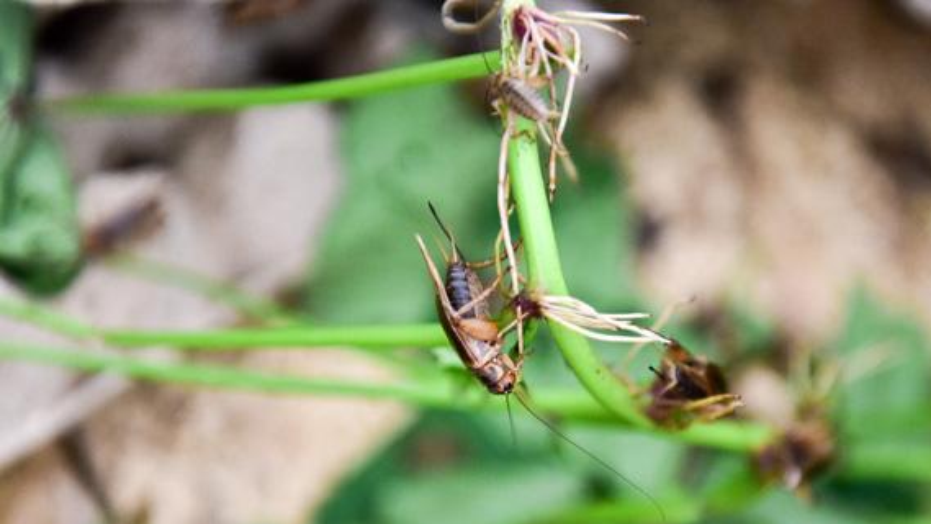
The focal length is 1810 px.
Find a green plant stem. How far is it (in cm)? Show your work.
Pixel: (283, 90)
Edges: (51, 110), (496, 64)
Apparent span = √((496 − 51)² + (110 − 64)²) = 447 px
True span ≈ 3.9 cm
Distance = focal length × true span ÷ apparent span = 1810 × 3.9 ÷ 447 = 15.8 cm
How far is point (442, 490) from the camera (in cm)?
21.4
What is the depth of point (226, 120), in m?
0.21
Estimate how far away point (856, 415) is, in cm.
22.3
